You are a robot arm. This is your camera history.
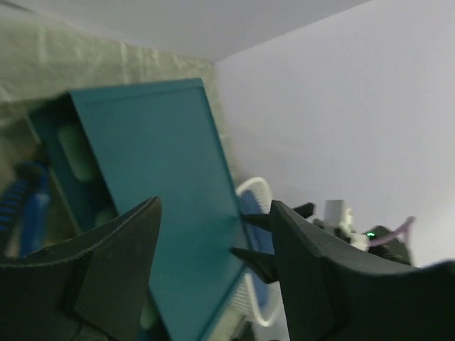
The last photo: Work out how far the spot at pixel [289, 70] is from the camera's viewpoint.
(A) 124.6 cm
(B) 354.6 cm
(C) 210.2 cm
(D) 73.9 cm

D

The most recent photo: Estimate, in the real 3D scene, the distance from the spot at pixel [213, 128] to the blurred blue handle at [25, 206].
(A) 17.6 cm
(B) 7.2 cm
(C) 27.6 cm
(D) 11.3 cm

C

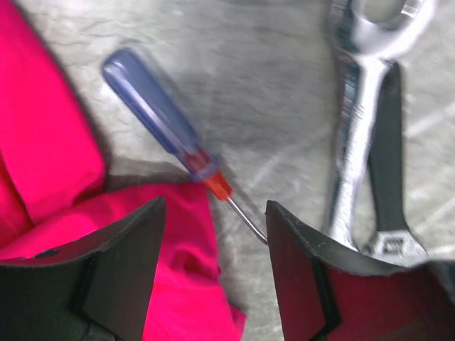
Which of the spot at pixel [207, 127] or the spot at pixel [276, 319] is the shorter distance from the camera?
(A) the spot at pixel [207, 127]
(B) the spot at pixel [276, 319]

A

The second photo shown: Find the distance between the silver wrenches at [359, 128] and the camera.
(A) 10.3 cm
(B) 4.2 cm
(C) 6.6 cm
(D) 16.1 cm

D

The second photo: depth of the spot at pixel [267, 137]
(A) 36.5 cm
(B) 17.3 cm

B

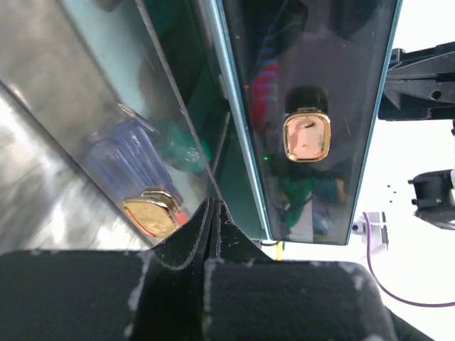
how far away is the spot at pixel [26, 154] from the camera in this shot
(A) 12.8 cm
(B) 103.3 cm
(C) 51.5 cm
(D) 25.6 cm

A

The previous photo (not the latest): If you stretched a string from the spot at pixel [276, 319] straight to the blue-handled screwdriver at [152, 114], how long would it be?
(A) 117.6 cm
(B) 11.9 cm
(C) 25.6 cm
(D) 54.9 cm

C

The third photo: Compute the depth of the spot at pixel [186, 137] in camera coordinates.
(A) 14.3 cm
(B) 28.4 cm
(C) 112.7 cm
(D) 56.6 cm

B

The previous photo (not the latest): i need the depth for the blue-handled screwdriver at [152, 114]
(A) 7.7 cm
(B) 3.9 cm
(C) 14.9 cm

C

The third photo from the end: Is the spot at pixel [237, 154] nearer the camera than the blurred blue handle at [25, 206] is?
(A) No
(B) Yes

A

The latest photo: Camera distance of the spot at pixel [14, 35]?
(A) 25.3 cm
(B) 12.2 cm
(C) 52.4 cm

B

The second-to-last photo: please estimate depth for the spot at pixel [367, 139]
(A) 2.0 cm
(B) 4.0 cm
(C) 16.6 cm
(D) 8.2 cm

C

